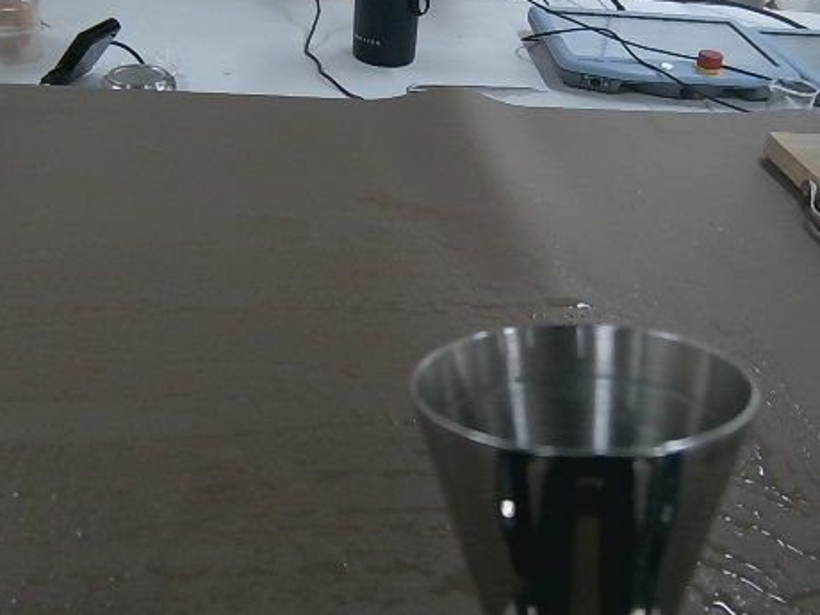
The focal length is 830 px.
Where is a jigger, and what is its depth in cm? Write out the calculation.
Location: (580, 530)
Edge pixels: (442, 485), (724, 485)
Span in pixels = 724 - 442 = 282 px
Physical span: about 5.3 cm
Depth = focal length * physical span / span in pixels = 830 * 5.3 / 282 = 15.6 cm
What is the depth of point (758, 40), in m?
1.090
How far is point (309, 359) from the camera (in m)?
0.339
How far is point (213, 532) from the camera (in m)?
0.264
